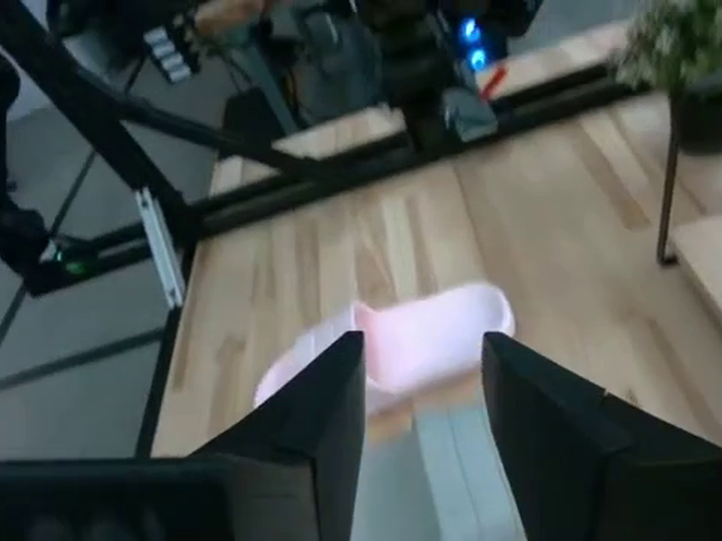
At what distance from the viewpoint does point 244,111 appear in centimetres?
189.5

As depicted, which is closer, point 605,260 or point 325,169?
point 605,260

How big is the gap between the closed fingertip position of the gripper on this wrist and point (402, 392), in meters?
0.331

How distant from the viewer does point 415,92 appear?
1.870ft

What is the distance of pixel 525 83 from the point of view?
682 millimetres

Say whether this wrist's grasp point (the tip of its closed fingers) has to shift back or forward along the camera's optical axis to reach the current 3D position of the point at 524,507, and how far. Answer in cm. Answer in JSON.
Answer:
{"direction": "back", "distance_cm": 2.6}

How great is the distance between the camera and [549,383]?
2.97 inches

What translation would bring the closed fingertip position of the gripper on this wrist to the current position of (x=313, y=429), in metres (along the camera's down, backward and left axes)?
(0.003, 0.043, 0.023)

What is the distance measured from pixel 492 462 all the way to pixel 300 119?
1.688m

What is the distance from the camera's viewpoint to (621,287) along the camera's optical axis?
0.441 metres

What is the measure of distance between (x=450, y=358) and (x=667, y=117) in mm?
410

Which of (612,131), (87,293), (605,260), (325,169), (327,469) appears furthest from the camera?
(87,293)

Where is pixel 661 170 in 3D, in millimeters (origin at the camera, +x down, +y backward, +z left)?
(-110, -514, -329)

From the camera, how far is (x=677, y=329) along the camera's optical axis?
1.300 ft

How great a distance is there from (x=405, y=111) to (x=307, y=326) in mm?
287

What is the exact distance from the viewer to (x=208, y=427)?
508 millimetres

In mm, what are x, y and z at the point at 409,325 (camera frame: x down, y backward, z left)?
(52, -463, -47)

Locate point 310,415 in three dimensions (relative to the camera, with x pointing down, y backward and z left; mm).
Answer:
(20, -69, 7)

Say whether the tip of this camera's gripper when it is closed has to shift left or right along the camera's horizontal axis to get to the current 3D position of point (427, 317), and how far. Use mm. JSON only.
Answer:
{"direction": "right", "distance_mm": 47}

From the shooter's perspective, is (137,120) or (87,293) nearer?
(137,120)

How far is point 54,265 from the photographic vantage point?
772 millimetres

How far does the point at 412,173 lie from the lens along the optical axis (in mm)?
663

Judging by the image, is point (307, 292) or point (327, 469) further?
point (307, 292)

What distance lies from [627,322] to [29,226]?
798mm

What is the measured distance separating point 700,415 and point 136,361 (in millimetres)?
615

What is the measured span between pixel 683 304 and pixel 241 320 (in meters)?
0.464

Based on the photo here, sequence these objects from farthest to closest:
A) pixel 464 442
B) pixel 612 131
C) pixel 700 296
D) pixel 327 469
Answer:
pixel 612 131, pixel 700 296, pixel 464 442, pixel 327 469
